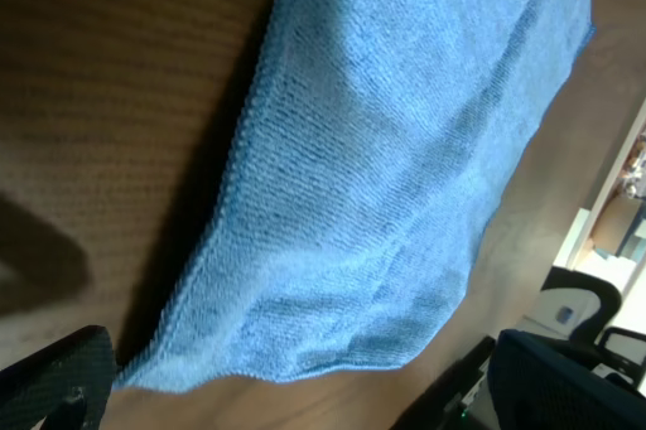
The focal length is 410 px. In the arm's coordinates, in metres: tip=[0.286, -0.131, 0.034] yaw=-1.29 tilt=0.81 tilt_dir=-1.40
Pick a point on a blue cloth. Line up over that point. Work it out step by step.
Blue cloth: at (415, 64)
Spot straight below the gripper: (195, 271)
Error right in the picture ≈ 0.117 m
Error up in the picture ≈ 0.041 m
Picture right, in the arm's axes = (cos(yaw), sin(yaw)) = (cos(-1.29), sin(-1.29)) = (0.277, -0.961)
Picture up, in the arm's axes = (-sin(yaw), cos(yaw)) = (0.961, 0.277)
Move = error right * picture right + error up * picture up = 0.117 * (0.277, -0.961) + 0.041 * (0.961, 0.277) = (0.072, -0.101) m
Goal = tip + move = (0.286, -0.131) + (0.072, -0.101) = (0.358, -0.232) m
Distance to move = sqrt(0.072^2 + (-0.101)^2) = 0.124 m
Lined up to begin with (within 0.02 m)? 0.124 >= 0.02, so no
